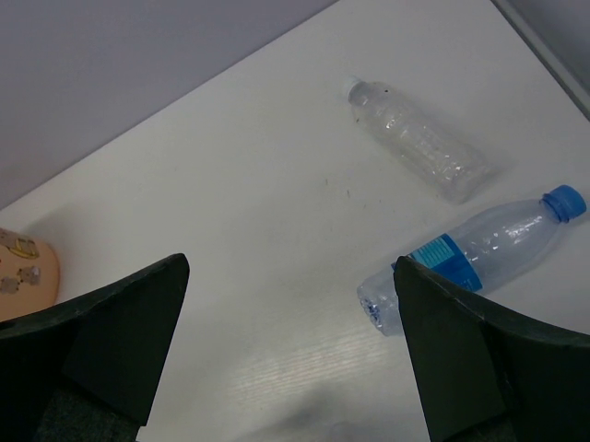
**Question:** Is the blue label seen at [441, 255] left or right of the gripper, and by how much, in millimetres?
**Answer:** 134 mm to the right

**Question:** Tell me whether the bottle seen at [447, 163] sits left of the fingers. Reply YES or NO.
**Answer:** NO

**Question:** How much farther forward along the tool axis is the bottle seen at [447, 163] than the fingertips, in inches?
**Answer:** Approx. 9.2 in

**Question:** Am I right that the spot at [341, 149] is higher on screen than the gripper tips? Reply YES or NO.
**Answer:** YES

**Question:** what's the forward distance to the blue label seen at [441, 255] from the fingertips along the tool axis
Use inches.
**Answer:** Approx. 4.3 in

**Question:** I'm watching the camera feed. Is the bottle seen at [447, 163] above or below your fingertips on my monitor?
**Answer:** Above

